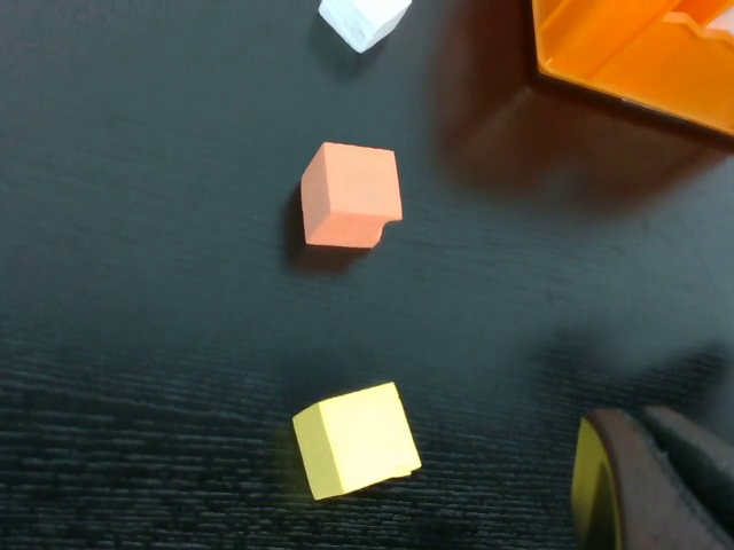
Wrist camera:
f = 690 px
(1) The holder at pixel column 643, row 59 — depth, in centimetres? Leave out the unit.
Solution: 44.2
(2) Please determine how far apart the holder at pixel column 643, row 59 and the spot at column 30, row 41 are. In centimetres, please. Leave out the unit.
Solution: 35.4
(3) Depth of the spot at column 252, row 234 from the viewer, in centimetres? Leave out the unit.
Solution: 33.9
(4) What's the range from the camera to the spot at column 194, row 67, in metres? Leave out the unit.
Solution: 0.363
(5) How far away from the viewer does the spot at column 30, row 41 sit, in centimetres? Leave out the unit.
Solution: 33.2
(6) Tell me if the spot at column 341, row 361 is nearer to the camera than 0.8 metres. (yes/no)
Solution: Yes.
